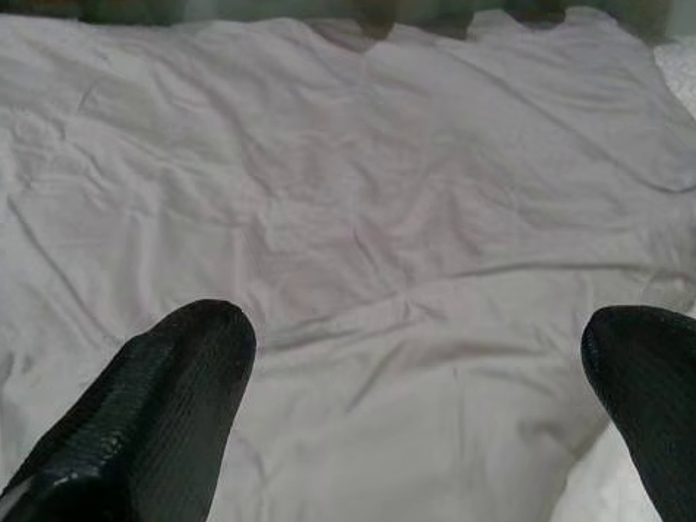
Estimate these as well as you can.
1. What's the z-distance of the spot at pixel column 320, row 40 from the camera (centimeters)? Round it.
about 97 cm
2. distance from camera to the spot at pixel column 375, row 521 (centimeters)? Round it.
about 30 cm
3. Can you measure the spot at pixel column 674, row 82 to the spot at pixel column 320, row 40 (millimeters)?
about 535 mm
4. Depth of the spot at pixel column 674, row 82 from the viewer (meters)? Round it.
about 0.83 m
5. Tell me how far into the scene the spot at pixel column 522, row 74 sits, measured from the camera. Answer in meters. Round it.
about 0.81 m
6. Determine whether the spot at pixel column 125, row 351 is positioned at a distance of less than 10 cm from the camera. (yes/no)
yes
